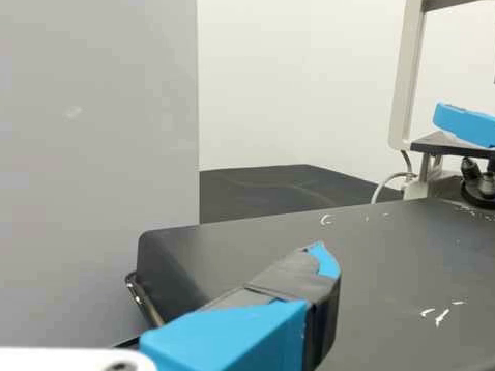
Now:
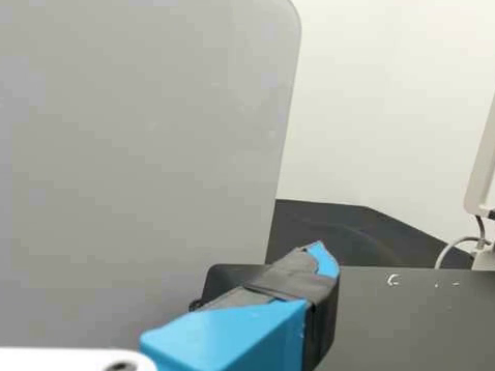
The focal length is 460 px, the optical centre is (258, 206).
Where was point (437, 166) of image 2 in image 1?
[365, 113]
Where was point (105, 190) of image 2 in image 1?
[8, 170]
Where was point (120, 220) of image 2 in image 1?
[33, 200]
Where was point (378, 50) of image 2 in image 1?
[293, 4]
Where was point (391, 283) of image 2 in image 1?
[324, 223]
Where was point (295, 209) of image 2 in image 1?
[235, 176]
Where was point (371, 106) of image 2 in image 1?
[295, 63]
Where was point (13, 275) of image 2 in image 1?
out of view
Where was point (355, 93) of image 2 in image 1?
[278, 52]
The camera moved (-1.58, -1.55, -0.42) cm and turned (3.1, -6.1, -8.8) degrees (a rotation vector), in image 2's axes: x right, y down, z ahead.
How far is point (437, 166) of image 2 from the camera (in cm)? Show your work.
Match in image 1: (365, 113)
Lens distortion: small
Without the rotation = (365, 113) rotated by (-3.1, 6.1, 8.8) degrees = (428, 158)
Disparity in x = 428 - 437 = -9 px, too small to triangulate
Depth ≈ 95.6 cm
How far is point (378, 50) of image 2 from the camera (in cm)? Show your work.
Match in image 1: (293, 4)
Lens distortion: small
Without the rotation = (293, 4) rotated by (-3.1, 6.1, 8.8) degrees = (370, 41)
Disparity in y = 41 - 50 = -9 px, too small to triangulate
Depth ≈ 104.0 cm
